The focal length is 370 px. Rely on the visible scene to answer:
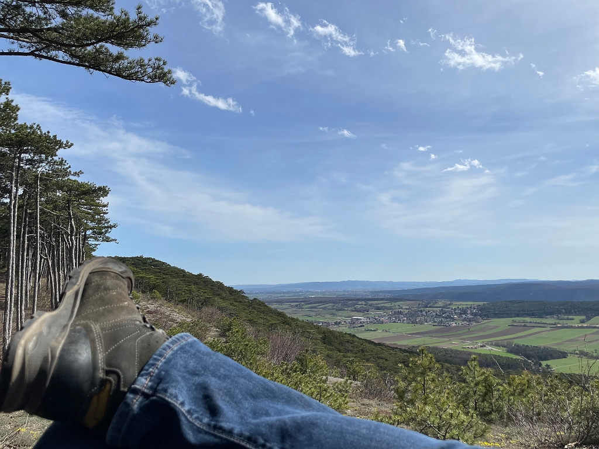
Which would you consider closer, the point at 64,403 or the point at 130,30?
the point at 64,403

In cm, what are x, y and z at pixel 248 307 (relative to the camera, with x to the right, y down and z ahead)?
(-425, 688, 3088)

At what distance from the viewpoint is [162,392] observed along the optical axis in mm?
1009

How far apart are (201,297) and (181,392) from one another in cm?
2687

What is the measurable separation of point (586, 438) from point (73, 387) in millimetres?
4868

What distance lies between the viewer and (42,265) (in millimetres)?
24000

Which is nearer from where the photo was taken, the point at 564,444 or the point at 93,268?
the point at 93,268

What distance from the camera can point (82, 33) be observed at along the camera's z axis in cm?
605

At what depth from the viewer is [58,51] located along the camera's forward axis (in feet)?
21.8

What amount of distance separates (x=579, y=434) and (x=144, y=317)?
4.68 metres

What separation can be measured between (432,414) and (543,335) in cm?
5381

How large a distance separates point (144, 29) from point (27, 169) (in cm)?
905

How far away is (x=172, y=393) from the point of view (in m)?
1.00

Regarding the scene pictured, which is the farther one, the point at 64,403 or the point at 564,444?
the point at 564,444

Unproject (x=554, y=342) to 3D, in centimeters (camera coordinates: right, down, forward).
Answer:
(2746, 1267, 3997)

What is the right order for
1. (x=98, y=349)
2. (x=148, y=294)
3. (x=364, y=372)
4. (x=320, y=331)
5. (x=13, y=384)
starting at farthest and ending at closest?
1. (x=320, y=331)
2. (x=148, y=294)
3. (x=364, y=372)
4. (x=98, y=349)
5. (x=13, y=384)

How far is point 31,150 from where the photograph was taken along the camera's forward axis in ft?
36.3

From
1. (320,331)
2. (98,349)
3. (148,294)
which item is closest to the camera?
(98,349)

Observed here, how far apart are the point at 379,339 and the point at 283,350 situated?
35743 millimetres

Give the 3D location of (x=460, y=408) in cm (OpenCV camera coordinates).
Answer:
(199, 227, 459)

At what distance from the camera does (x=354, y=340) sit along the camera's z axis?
31453 millimetres

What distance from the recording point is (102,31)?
6.06 m

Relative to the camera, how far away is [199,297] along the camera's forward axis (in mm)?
26406
